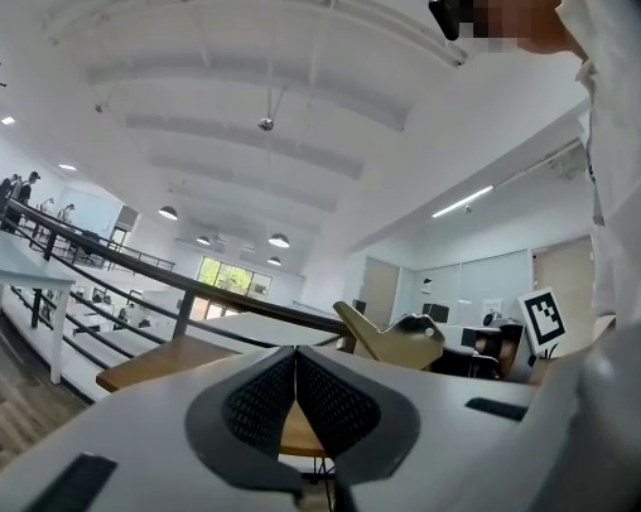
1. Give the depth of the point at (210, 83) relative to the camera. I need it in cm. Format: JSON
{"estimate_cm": 200.7}
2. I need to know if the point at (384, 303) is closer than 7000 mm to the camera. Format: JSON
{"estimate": true}
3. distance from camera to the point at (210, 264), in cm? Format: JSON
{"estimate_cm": 673.5}
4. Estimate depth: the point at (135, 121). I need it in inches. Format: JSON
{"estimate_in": 98.5}
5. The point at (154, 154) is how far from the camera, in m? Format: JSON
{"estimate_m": 3.572}
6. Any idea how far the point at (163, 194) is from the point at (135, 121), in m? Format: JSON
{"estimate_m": 2.766}
